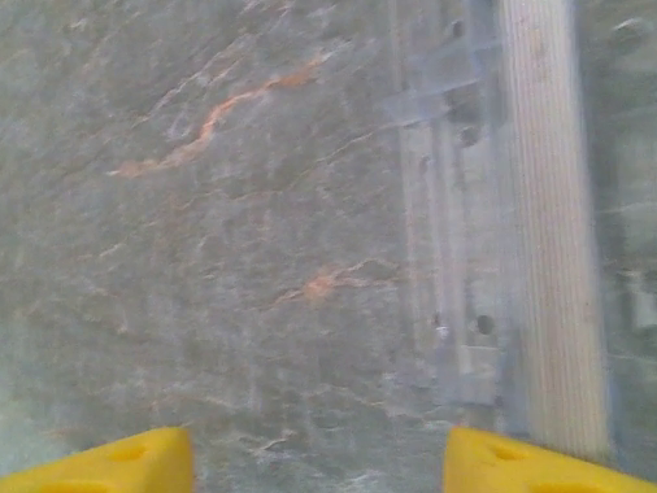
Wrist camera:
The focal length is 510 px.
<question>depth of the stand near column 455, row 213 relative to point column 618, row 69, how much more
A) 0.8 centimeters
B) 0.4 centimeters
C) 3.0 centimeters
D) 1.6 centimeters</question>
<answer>C</answer>
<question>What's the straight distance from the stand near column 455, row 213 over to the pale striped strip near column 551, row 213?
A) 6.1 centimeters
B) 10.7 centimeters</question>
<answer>B</answer>
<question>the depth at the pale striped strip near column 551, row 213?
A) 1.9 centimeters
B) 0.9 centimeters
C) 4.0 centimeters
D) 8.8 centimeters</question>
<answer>D</answer>
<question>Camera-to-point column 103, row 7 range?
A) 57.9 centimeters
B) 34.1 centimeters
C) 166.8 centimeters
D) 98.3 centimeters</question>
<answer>B</answer>
